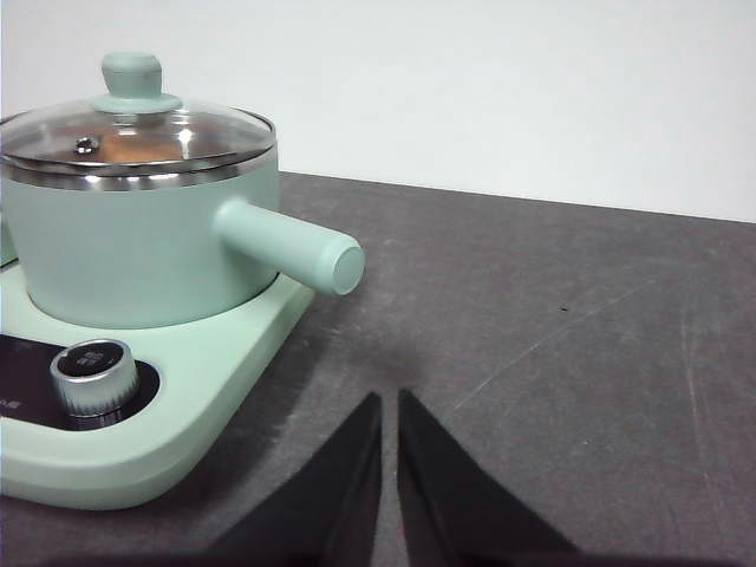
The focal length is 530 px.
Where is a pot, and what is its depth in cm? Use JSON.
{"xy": [143, 217], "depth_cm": 26.8}
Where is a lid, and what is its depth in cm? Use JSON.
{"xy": [135, 130], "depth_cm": 28.3}
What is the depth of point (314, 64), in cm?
69.6
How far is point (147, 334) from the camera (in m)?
0.293
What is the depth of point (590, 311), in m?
0.458
